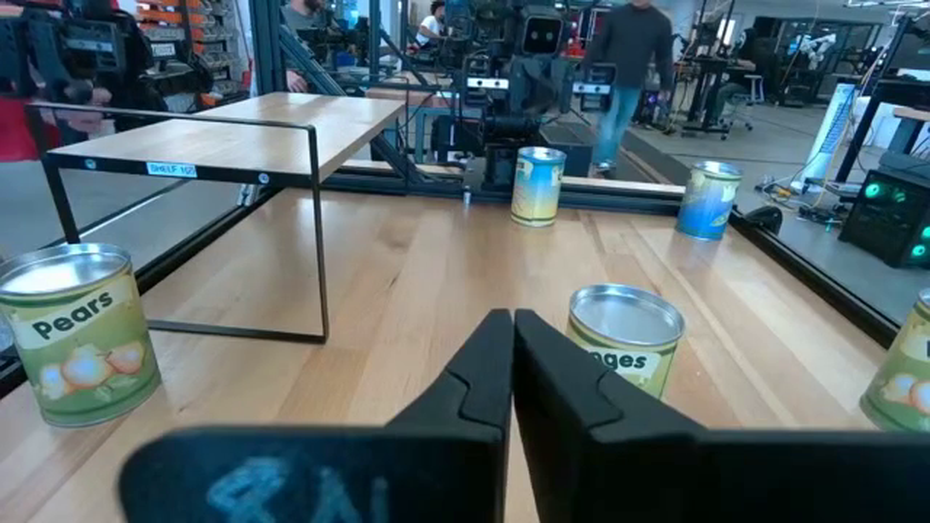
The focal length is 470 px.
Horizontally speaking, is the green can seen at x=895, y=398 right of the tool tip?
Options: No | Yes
Yes
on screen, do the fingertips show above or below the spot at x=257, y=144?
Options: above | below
below
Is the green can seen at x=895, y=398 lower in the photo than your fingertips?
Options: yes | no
yes
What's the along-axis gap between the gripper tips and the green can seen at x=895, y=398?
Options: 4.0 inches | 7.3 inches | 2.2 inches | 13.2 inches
7.3 inches
